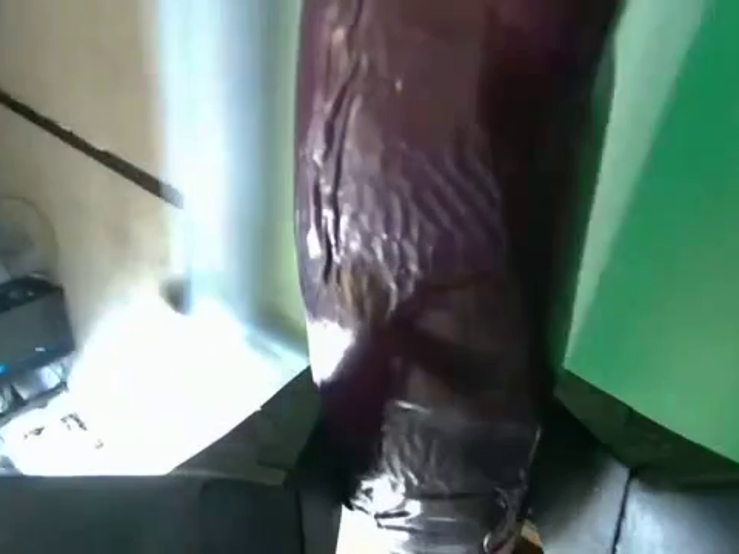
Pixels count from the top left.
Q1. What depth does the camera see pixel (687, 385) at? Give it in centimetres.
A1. The camera is 20.2 centimetres from pixel (687, 385).

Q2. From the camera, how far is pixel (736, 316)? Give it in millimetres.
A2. Pixel (736, 316) sits about 182 millimetres away.

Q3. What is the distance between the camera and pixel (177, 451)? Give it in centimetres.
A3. It's roughly 53.4 centimetres from the lens.

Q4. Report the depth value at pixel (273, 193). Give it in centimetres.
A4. Somewhere near 29.2 centimetres.

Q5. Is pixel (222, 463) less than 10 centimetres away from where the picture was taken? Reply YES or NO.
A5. YES

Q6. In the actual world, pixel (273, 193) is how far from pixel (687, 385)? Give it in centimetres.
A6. roughly 22.9 centimetres

